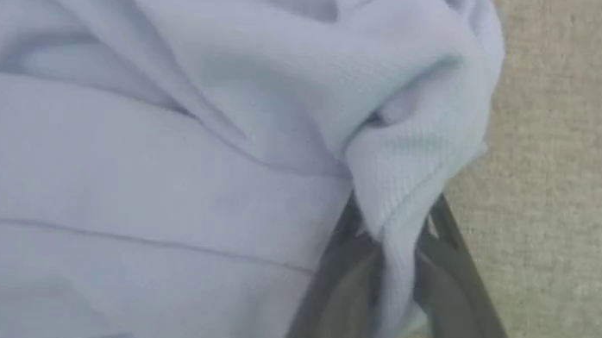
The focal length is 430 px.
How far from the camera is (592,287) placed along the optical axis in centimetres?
10.9

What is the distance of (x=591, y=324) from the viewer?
0.359 feet

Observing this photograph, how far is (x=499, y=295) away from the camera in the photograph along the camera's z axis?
11.6 centimetres

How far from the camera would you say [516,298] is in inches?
4.51

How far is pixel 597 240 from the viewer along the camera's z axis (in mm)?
108

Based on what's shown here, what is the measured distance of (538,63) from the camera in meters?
0.112

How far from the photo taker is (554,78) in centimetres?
11.0

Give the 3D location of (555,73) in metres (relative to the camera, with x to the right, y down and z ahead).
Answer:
(0.073, -0.027, 0.110)

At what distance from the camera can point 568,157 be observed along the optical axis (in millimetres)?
110

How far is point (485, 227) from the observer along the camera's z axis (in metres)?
0.116
